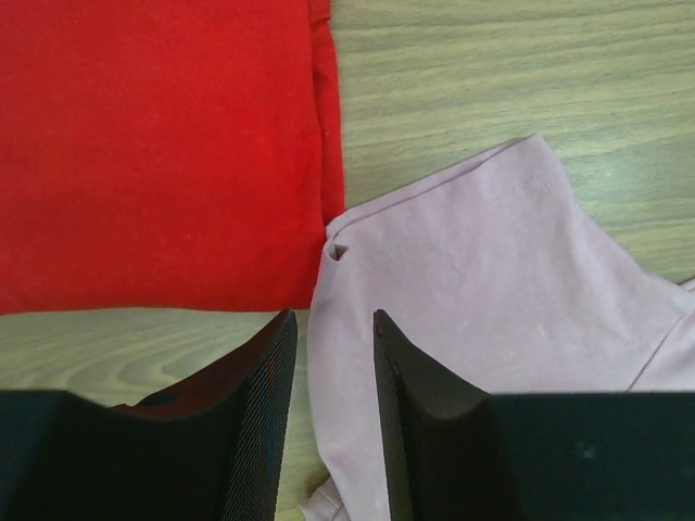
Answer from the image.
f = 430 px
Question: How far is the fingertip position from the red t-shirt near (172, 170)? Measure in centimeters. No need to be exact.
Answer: 10 cm

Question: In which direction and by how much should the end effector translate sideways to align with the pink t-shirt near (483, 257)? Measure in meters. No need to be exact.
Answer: right 0.08 m

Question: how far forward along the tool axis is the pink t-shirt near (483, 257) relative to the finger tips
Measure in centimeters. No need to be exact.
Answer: 6 cm

